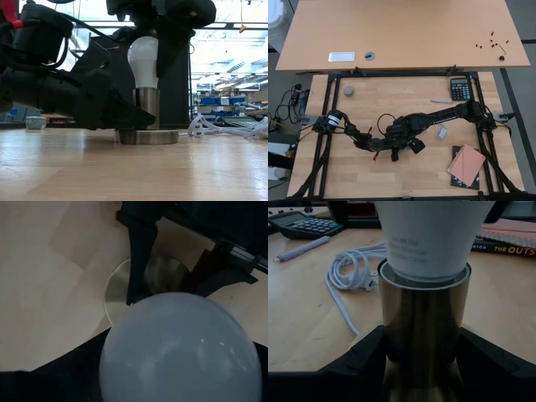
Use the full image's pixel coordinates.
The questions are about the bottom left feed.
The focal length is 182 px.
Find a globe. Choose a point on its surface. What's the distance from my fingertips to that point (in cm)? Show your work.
Where the fingertips would meet: pixel (164, 333), depth ~ 10.9 cm
Globe: pixel (178, 349), depth ~ 6.1 cm
Forward = object depth - fingertip depth = 6.1 - 10.9 = -4.8 cm
Right of the fingertips ~ 0.0 cm
Down from the fingertips ~ -0.3 cm
Total distance = sqrt(forward**2 + right**2 + down**2) = sqrt((-4.8)**2 + 0.0**2 + (-0.3)**2) = 4.8 cm
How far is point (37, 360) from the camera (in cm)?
22.0
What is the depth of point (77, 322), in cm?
21.3
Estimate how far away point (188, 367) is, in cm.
6.0
